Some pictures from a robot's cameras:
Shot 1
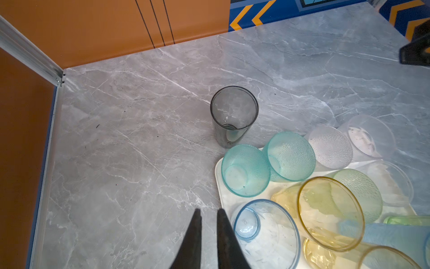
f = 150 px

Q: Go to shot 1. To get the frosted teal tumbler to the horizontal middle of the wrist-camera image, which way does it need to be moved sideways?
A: Left
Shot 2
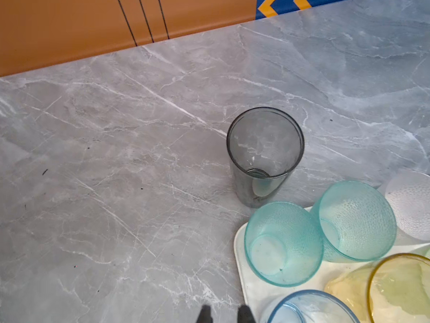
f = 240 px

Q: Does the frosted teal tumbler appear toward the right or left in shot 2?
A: Right
